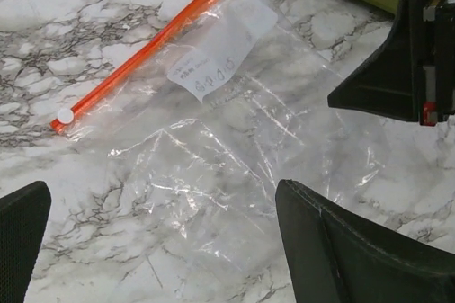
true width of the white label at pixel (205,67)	56 millimetres
